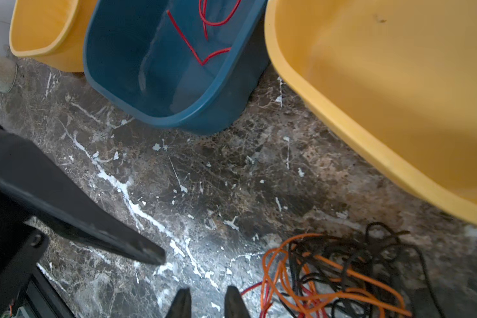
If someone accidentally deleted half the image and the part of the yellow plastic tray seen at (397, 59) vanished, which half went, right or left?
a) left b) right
b
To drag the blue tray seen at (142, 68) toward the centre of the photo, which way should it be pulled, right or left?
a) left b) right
b
